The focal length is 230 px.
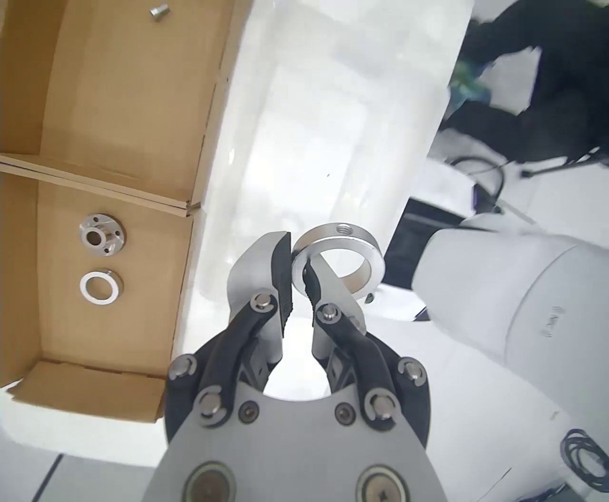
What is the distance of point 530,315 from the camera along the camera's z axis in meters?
0.264

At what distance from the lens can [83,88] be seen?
9.57 inches

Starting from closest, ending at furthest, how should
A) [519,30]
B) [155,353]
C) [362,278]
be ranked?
[362,278] → [155,353] → [519,30]

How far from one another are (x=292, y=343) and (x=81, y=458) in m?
0.480

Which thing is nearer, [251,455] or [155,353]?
[251,455]

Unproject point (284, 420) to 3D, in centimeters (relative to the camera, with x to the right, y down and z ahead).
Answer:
(-0.3, 4.2, 5.6)

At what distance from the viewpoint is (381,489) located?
0.045 m

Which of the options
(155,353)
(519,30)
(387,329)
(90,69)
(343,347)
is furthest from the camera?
(387,329)

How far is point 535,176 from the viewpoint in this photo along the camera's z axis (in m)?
1.198

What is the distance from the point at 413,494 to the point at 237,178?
0.320 m

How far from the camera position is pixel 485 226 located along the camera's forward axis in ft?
1.235

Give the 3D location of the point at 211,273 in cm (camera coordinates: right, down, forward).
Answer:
(-12.6, 2.8, 33.6)

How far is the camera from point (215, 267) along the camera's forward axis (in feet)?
1.098

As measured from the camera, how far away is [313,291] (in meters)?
0.112

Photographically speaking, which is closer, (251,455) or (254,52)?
(251,455)

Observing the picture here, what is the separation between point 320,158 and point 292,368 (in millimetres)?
368

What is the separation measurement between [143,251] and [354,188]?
0.315 meters

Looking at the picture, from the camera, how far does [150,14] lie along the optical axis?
0.232 m

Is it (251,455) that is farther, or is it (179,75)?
(179,75)

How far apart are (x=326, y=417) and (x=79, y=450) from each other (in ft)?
2.076

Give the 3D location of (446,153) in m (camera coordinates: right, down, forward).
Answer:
(0.727, -0.496, 1.076)

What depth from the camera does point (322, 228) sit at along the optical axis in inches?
4.89

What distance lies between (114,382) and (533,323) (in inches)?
23.34
